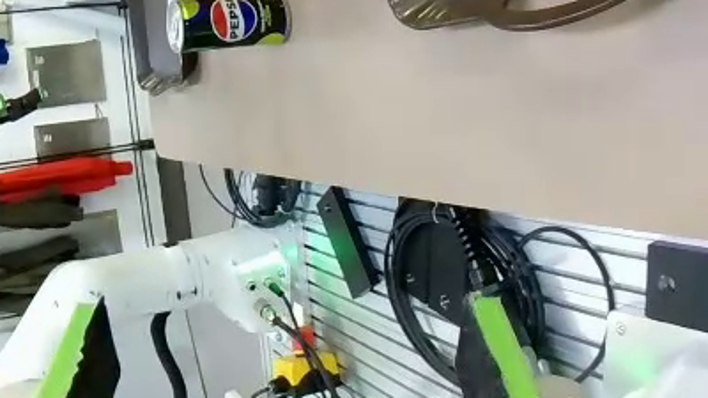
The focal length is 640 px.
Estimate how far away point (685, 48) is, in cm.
26.3
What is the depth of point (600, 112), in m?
0.319
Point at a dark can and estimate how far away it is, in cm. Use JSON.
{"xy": [220, 22], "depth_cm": 60.3}
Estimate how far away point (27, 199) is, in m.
4.022
